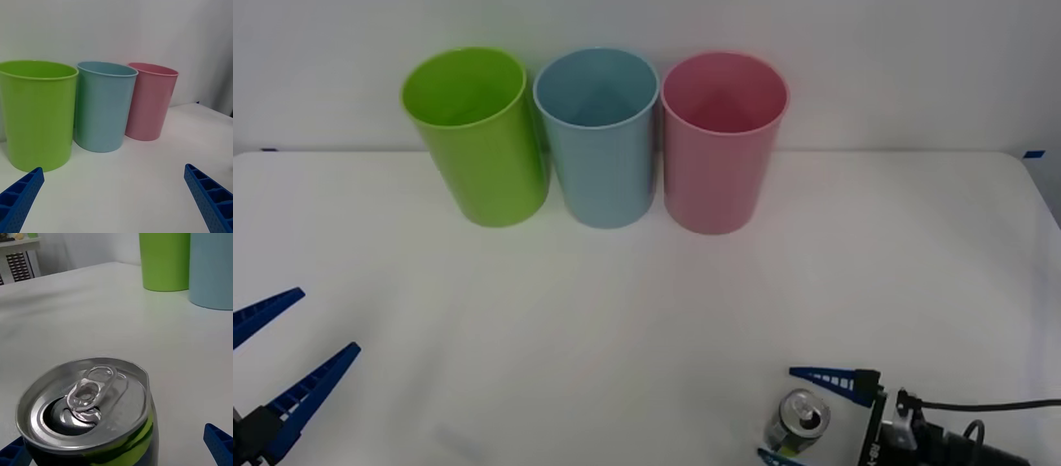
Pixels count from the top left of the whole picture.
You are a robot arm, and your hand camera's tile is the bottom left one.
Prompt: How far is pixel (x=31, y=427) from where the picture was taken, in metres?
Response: It's roughly 0.076 metres from the lens.

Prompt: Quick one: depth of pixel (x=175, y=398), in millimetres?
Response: It's 221 millimetres away.

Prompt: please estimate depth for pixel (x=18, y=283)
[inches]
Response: It's 33.6 inches away.

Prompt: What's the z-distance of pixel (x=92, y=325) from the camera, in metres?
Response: 0.417 metres.

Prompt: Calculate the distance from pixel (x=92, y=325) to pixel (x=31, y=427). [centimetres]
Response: About 34.8 centimetres.

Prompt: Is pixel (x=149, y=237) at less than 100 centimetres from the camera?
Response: yes

